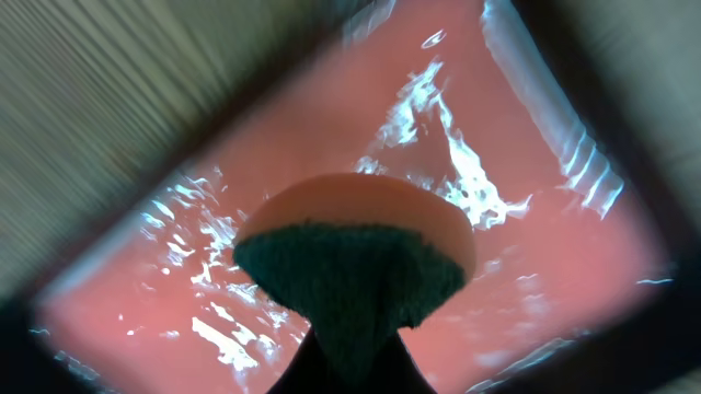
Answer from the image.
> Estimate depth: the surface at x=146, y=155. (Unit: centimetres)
16.1 centimetres
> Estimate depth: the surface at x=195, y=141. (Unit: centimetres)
15.5 centimetres
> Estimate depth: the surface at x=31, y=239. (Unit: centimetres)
17.4 centimetres
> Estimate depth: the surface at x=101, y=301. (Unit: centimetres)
17.2 centimetres
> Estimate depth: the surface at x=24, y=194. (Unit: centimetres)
16.8 centimetres
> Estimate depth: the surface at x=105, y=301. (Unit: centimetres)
17.2 centimetres
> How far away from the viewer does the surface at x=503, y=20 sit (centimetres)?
13.3 centimetres
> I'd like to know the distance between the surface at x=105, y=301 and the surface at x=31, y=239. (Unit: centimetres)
4.9 centimetres
